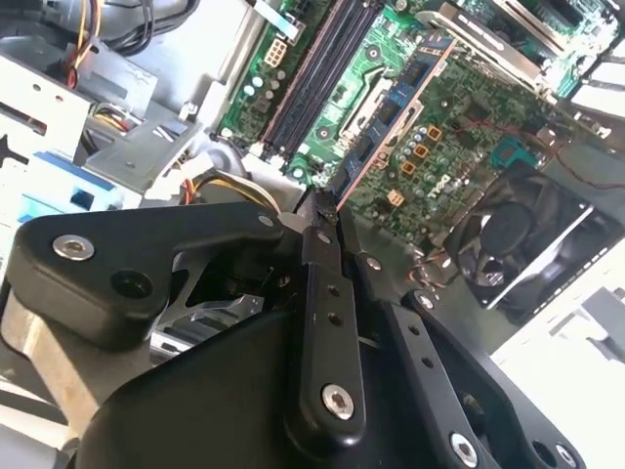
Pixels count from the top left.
lens-to-surface at column 493, row 274 distance:
27 cm
lens-to-surface at column 465, row 21 distance:
24 cm
the surface at column 435, row 134 or the surface at column 145, row 233 farther away:
the surface at column 435, row 134
camera range to the surface at column 574, row 307:
24 cm
the surface at column 302, row 58 / the surface at column 145, row 233 distance:
27 cm
camera range to the surface at column 505, row 152:
34 cm
